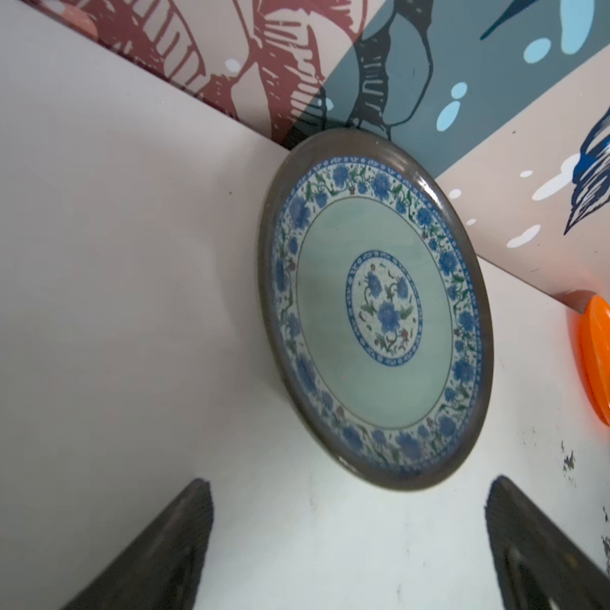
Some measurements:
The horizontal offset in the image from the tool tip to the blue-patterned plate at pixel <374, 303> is 1.5 centimetres to the right.
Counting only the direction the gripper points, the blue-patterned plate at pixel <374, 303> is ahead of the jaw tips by 8.4 centimetres.
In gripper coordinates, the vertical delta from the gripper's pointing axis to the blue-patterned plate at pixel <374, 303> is 1.2 centimetres up.
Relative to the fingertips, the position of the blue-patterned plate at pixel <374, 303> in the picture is higher.
